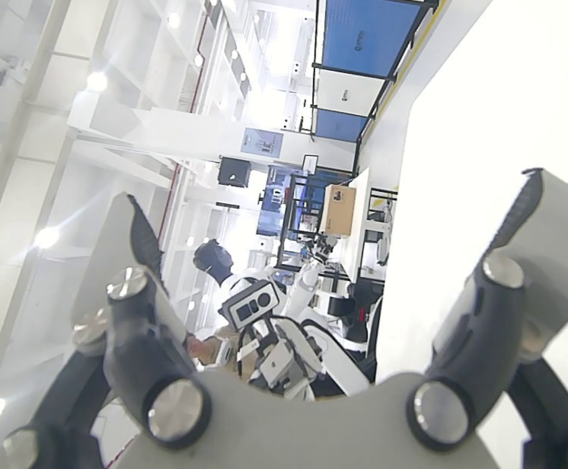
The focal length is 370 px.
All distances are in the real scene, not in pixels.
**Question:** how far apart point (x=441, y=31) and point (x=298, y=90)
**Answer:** 3.24 meters

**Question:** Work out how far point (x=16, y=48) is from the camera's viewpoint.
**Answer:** 3.52 meters

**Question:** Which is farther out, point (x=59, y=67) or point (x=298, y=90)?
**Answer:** point (x=298, y=90)

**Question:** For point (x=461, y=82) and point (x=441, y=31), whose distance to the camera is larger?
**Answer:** point (x=441, y=31)

